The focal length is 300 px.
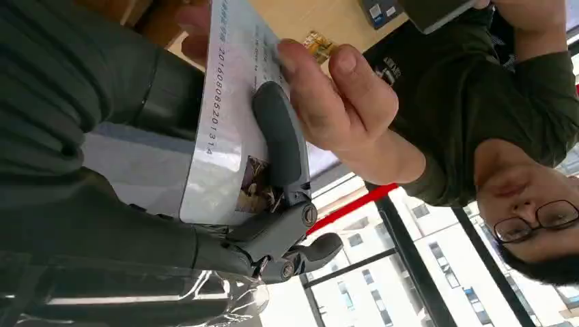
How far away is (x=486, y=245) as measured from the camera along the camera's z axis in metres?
2.616

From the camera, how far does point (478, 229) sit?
269.1 centimetres

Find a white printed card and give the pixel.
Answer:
[229,135]

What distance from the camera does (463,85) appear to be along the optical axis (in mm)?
594
